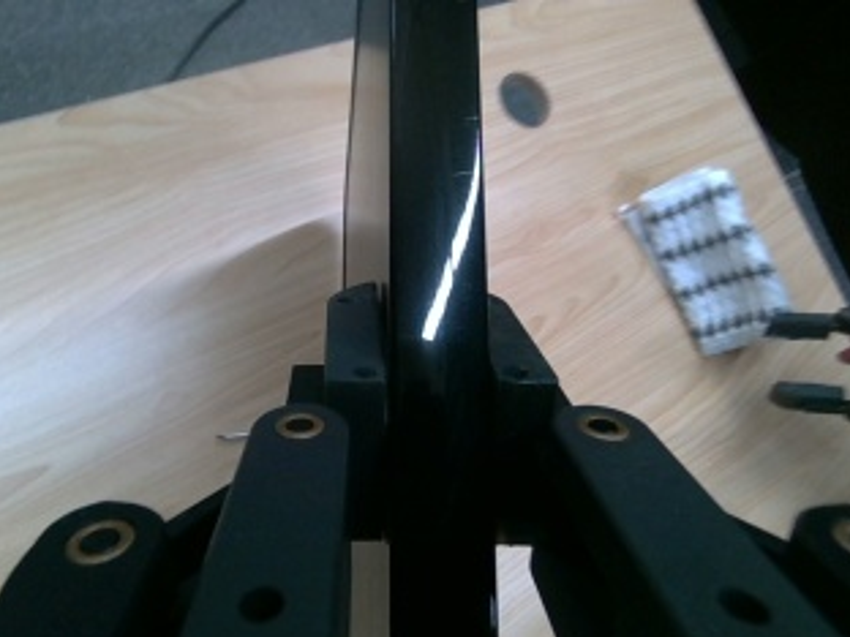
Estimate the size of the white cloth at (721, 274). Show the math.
True size ≈ 13.8 cm
Endpoints: (668, 182), (757, 335)
Size in the image = sqrt((757 - 668)^2 + (335 - 182)^2) = 177 px
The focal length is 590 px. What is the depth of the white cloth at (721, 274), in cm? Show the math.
Depth = focal length * true size / size in the image = 590 * 13.8 / 177 = 46.0 cm
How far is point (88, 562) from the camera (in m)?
0.057
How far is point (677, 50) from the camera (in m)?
0.549
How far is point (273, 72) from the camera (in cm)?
41.1
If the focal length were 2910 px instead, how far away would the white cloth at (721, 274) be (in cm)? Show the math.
Depth = focal length * true size / size in the image = 2910 * 13.8 / 177 = 226.9 cm
